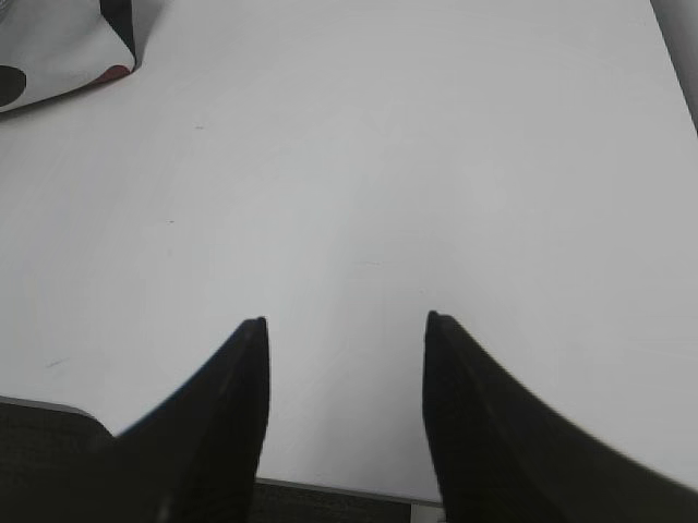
More than 60 centimeters between the camera and the spot at (170, 159)? (yes/no)
no
Calculate the distance from the spot at (635, 287) to the spot at (43, 318).
approx. 41.3 centimeters
Please compute the straight-line distance between the spot at (168, 459) and the spot at (457, 472).
approx. 5.1 centimeters
What's the camera depth reading for the spot at (43, 318)?
approx. 35.6 centimeters
